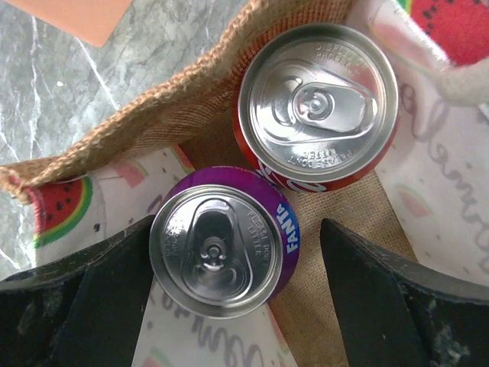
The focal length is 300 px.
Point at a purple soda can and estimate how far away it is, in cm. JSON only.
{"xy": [225, 237], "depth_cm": 11.3}
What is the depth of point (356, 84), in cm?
10.0
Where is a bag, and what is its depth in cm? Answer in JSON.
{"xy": [302, 313], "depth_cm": 22.9}
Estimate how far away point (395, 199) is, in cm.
20.0
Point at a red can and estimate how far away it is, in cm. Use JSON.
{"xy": [318, 97], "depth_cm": 10.2}
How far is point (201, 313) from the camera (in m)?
0.118
